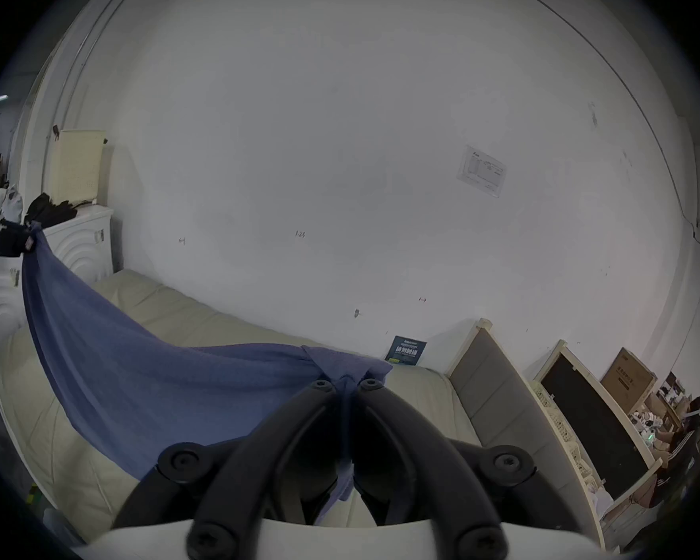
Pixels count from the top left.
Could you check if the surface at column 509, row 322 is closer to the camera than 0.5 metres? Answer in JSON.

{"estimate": false}

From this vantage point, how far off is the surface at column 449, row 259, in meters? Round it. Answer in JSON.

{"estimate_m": 0.94}

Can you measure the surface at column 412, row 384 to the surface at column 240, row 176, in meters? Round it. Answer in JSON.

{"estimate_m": 1.21}

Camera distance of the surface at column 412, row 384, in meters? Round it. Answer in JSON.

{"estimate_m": 0.94}

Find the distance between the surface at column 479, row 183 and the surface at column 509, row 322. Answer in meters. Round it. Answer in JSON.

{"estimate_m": 0.76}

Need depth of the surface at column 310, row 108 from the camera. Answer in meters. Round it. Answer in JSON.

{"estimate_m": 0.74}

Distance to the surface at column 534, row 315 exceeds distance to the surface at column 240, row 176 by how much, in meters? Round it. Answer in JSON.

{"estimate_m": 0.16}

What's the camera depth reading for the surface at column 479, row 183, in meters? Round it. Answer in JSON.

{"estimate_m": 0.81}

